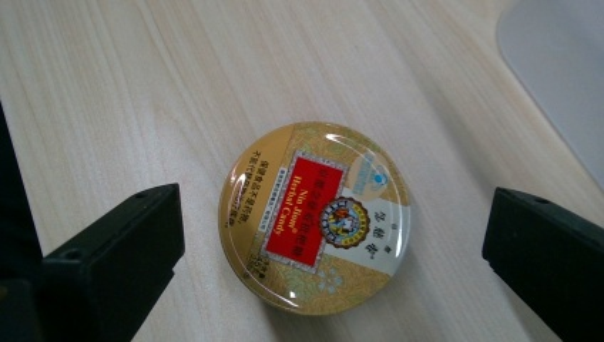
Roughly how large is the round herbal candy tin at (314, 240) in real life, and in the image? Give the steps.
Physical span ~ 6.8 cm
Endpoints: (314, 123), (314, 314)
Span in pixels = 314 - 123 = 191 px
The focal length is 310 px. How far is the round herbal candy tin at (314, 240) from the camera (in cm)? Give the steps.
Depth = focal length * physical span / span in pixels = 310 * 6.8 / 191 = 11.0 cm
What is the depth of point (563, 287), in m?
0.07
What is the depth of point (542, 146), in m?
0.14
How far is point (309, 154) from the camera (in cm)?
11.7
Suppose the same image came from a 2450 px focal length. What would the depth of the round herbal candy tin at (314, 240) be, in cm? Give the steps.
Depth = focal length * physical span / span in pixels = 2450 * 6.8 / 191 = 87.2 cm
